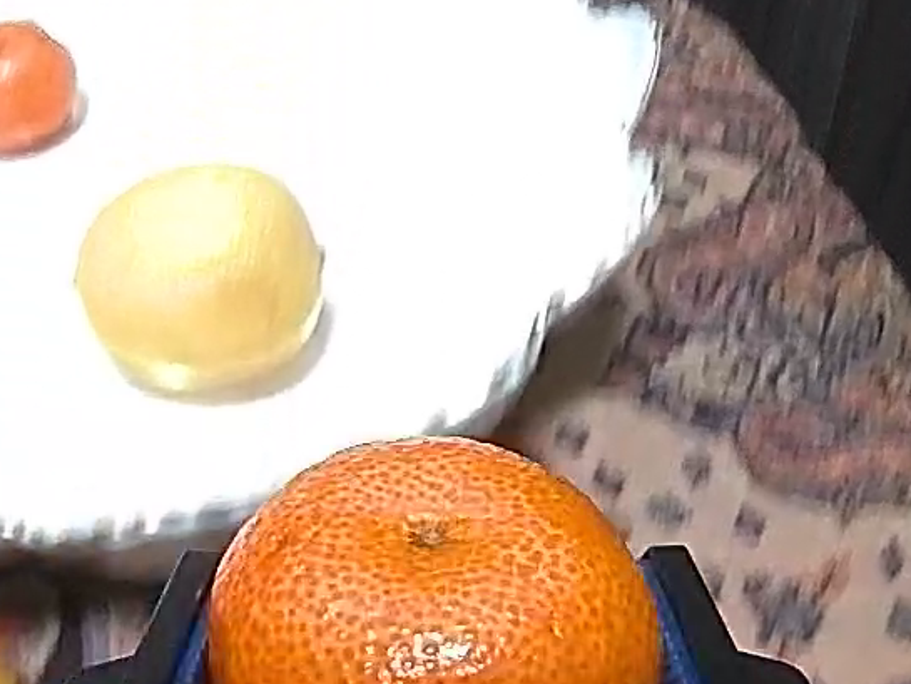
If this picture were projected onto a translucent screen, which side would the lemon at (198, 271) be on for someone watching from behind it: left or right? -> right
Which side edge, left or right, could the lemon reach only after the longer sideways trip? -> right
